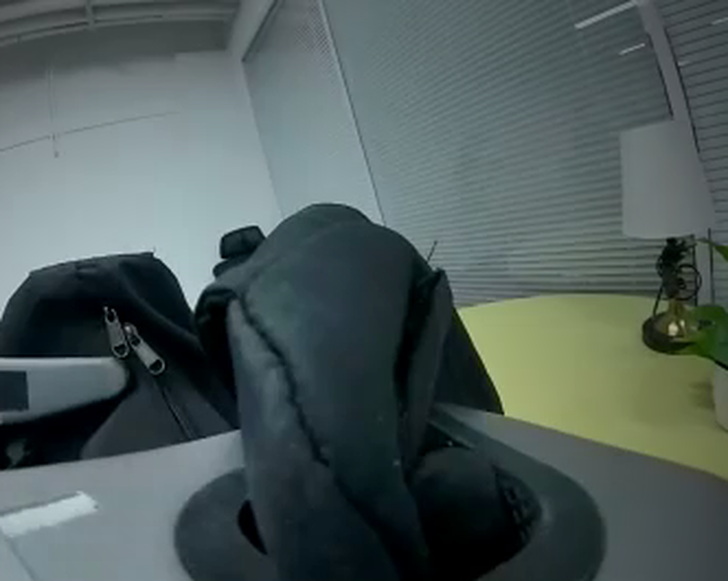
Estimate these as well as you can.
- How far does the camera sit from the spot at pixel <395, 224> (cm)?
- 132.4 cm.
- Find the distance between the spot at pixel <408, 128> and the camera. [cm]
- 107.1 cm.
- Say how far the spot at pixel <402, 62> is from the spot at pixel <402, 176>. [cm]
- 41.9 cm.
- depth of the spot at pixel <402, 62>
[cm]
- 96.7 cm.
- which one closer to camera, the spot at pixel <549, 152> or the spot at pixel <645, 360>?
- The spot at pixel <645, 360>.
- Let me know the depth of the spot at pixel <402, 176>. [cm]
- 118.8 cm.
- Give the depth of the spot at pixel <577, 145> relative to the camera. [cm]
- 65.6 cm.
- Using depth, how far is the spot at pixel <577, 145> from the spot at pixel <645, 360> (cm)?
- 52.2 cm.
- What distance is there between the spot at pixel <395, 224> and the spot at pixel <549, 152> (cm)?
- 70.1 cm.
